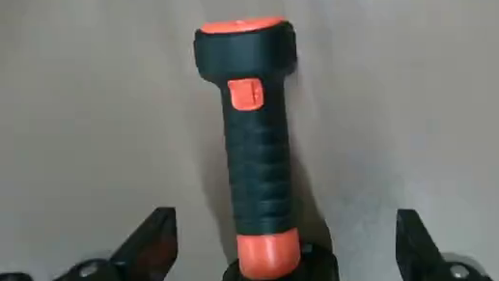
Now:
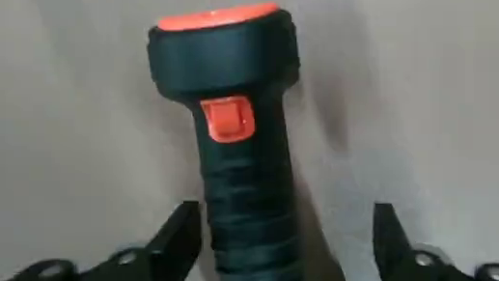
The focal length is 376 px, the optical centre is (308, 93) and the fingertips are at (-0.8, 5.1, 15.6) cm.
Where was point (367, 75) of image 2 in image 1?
[354, 69]
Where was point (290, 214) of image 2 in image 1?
[286, 167]
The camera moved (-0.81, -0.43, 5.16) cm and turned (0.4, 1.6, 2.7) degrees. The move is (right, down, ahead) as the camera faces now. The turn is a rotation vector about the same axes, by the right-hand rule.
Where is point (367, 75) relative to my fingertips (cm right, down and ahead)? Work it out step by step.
In image 1: (354, 69)
Lens distortion: small
Without the rotation = (354, 69) rotated by (-0.4, -1.6, -2.7) degrees = (342, 70)
Parallax in x = 342 - 367 = -25 px
Pixels from centre = 342 - 308 = 34 px
Depth = (focal length × move right - pixels from centre × move ahead) / parallax = (376 × (-0.81) - 34 × 5.16) / (-25) = (-304.56 - 175.44) / (-25) = -480 / (-25) = 19.2 cm
Right of the camera = (x - centre x) × depth / focal length = (367 - 308) × 19.2 / 376 = 3.0 cm
Down from the camera = (y - centre y) × depth / focal length = (75 - 93) × 19.2 / 376 = -0.9 cm
Offset = (right, down, depth) - fingertips = (3.0, -0.9, 19.2) - (-0.8, 5.1, 15.6) = (3.8, -6.0, 3.6) cm
Would closing now pinch that exact spot? no
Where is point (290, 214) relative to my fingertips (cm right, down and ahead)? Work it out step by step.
In image 1: (286, 167)
Lens distortion: small
Without the rotation = (286, 167) rotated by (-0.4, -1.6, -2.7) degrees = (279, 171)
Parallax in y = 171 - 214 = -43 px
Pixels from centre = 171 - 93 = 78 px
Depth = (focal length × move down - pixels from centre × move ahead) / parallax = (376 × (-0.43) - 78 × 5.16) / (-43) = (-161.68 - 402.48) / (-43) = -564.16 / (-43) = 13.1 cm
Right of the camera = (x - centre x) × depth / focal length = (290 - 308) × 13.1 / 376 = -0.6 cm
Down from the camera = (y - centre y) × depth / focal length = (214 - 93) × 13.1 / 376 = 4.2 cm
Offset = (right, down, depth) - fingertips = (-0.6, 4.2, 13.1) - (-0.8, 5.1, 15.6) = (0.2, -0.9, -2.5) cm
Would closing now pinch that exact spot? maybe
